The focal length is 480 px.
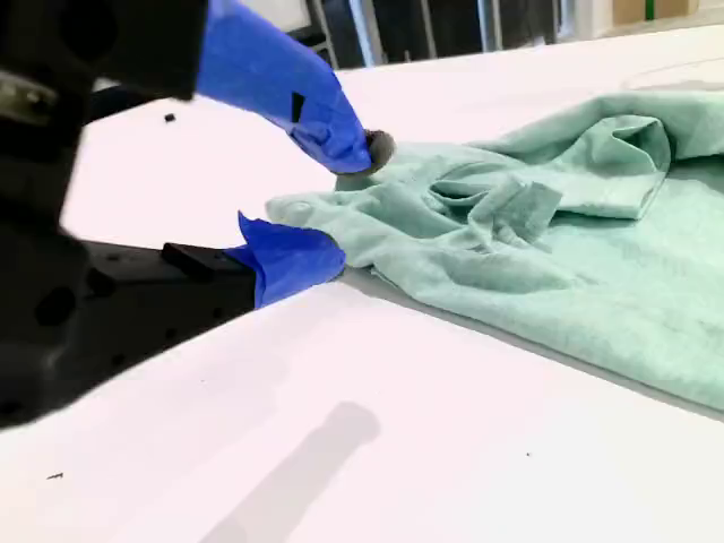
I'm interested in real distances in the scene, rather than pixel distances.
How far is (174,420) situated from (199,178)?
0.286 m

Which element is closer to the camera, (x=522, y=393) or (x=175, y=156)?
(x=522, y=393)

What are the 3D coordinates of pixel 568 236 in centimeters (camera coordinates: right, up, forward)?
(6.3, 0.9, 16.9)

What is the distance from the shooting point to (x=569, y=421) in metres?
0.110

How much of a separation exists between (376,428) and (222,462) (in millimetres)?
40

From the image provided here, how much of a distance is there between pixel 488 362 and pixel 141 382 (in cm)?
11.3

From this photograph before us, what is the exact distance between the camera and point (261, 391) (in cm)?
14.4

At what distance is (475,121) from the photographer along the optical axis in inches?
13.47

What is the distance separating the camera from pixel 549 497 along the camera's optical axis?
0.097m

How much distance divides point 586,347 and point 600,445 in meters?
0.027

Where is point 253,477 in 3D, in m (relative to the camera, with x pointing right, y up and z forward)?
(-0.032, -0.057, 0.118)

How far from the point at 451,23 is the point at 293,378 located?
1712 mm

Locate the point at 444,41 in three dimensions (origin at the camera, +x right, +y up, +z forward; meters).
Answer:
(0.187, 0.802, 1.631)

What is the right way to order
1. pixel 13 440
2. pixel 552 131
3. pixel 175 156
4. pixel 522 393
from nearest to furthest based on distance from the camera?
pixel 522 393
pixel 13 440
pixel 552 131
pixel 175 156

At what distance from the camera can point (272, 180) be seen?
13.17 inches

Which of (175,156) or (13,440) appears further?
(175,156)

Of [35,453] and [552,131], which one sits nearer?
[35,453]

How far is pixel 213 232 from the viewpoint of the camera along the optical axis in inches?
10.68

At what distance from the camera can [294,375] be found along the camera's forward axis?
14.7cm

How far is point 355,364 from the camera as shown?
0.473 feet

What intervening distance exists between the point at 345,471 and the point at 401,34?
1.765 metres

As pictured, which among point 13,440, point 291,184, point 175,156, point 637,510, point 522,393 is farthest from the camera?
point 175,156

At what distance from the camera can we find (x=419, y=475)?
10.7cm
